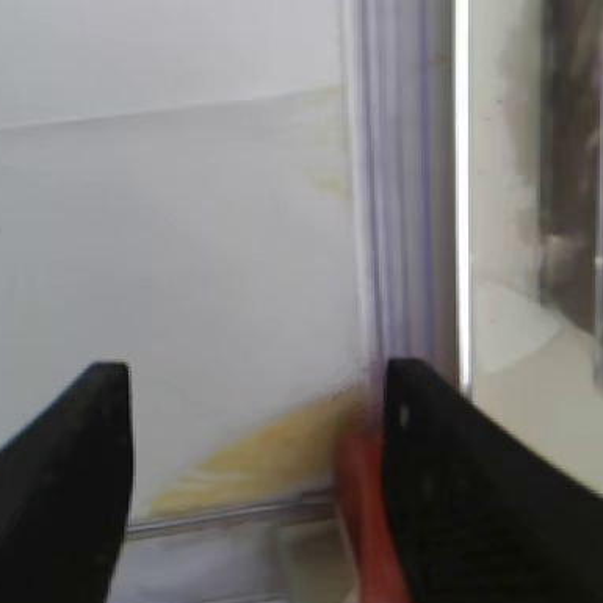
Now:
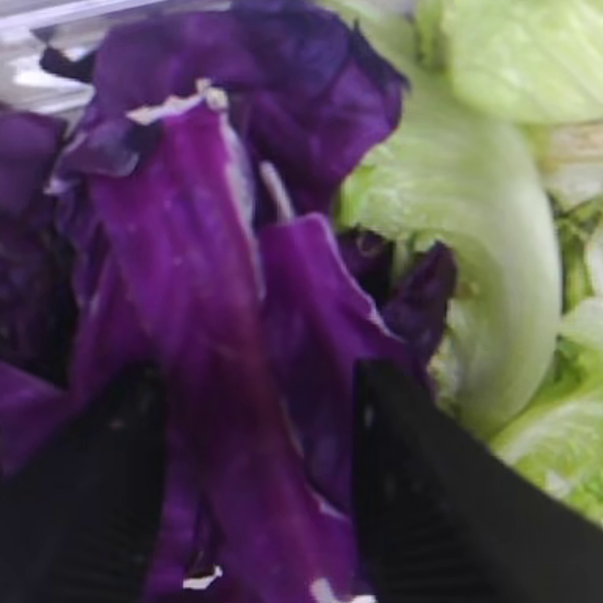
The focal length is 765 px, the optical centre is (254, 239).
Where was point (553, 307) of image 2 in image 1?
out of view
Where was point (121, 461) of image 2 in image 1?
on the gripper
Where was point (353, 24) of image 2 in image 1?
out of view
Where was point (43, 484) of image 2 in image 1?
on the gripper
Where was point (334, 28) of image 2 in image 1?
out of view
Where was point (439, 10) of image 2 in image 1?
out of view
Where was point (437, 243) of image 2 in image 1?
out of view
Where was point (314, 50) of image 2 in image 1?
out of view
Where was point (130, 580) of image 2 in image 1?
on the gripper
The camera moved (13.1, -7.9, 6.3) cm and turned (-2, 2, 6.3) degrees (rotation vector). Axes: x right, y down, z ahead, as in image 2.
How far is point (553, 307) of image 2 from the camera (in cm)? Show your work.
Same point in image 1: out of view, so can't triangulate
Estimated depth ≈ 12.8 cm
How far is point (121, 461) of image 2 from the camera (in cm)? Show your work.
Same point in image 1: it moves with the camera, so can't triangulate
Estimated depth ≈ 8.9 cm
